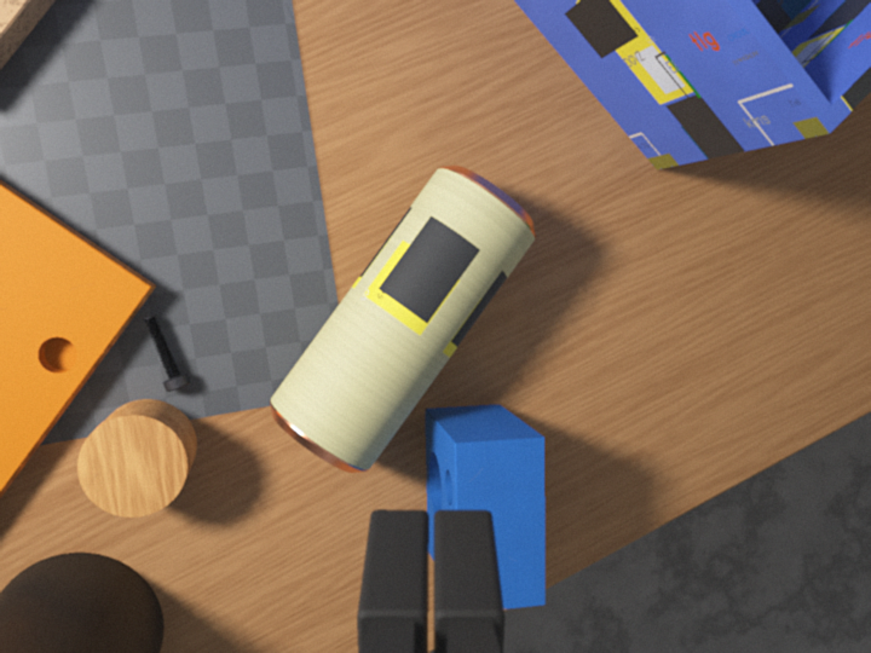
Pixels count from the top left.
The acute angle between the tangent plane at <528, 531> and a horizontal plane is 0°.
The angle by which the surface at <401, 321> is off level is 11°.
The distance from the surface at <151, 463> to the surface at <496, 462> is 14.2 cm.
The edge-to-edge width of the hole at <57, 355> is 1.6 cm.
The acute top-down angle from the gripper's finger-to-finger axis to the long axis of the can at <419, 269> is 54°.
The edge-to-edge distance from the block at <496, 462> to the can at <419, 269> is 1.3 cm.
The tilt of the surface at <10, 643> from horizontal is 90°.
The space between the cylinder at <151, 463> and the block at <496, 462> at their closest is 10.7 cm.
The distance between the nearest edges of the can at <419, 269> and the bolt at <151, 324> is 3.9 cm.
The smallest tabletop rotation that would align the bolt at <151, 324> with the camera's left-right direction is 70°.
